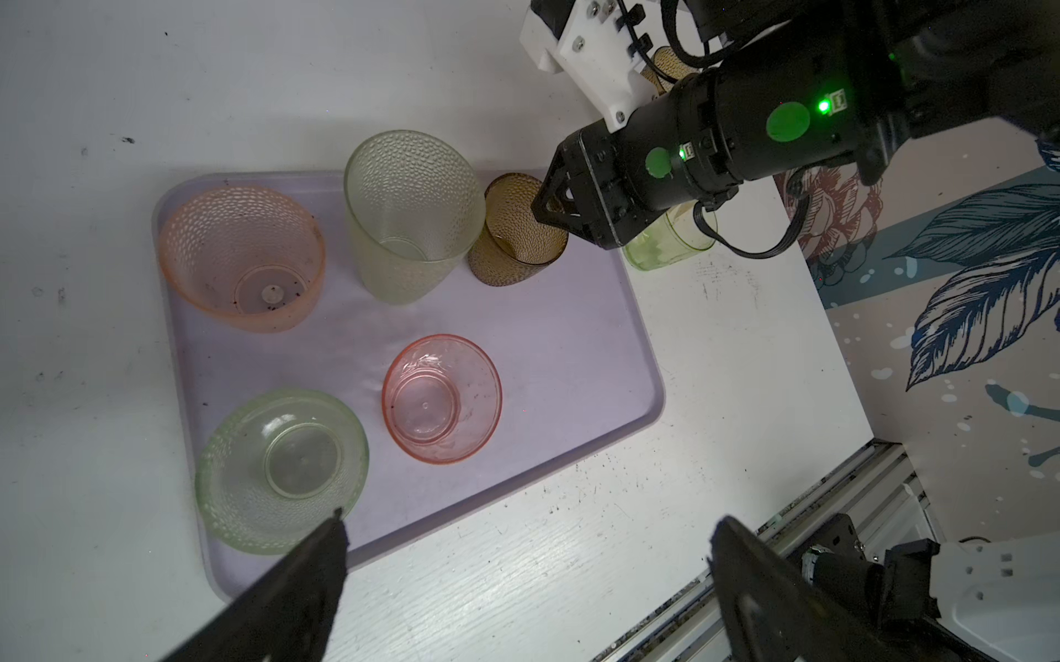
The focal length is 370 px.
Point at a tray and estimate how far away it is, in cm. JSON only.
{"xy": [557, 327], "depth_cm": 36.6}
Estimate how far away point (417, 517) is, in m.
0.275
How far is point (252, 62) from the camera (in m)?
0.307
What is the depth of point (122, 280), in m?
0.239
